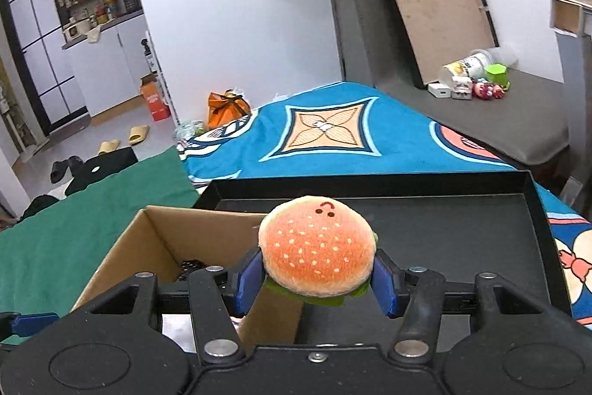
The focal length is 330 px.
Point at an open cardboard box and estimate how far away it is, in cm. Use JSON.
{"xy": [121, 251], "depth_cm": 24.0}
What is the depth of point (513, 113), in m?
0.54
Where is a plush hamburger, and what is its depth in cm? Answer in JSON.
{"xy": [317, 248], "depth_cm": 11.9}
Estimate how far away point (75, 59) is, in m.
1.85
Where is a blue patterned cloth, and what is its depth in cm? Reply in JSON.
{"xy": [334, 129], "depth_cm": 52.4}
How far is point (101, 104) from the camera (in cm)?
213.1
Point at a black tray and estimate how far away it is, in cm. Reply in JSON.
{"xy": [460, 211], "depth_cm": 32.1}
